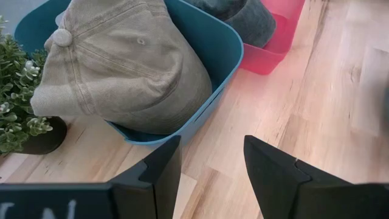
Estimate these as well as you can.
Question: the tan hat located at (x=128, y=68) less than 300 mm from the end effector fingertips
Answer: Yep.

